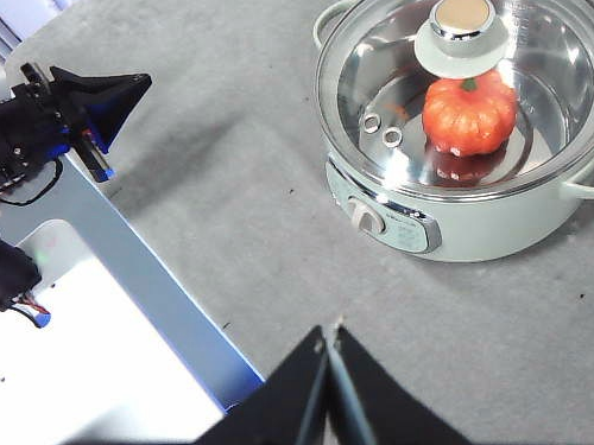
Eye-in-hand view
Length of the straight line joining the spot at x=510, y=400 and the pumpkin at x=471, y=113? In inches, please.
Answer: Roughly 9.6 in.
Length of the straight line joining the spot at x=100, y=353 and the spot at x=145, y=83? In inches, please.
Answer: Roughly 10.6 in.
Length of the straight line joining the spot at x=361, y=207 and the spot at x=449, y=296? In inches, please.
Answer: Roughly 5.1 in.
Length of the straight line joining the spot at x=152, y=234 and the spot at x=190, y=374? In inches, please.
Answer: Roughly 6.5 in.
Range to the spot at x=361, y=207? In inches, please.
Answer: Roughly 17.2 in.
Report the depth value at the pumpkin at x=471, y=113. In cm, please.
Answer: Roughly 45.0 cm.
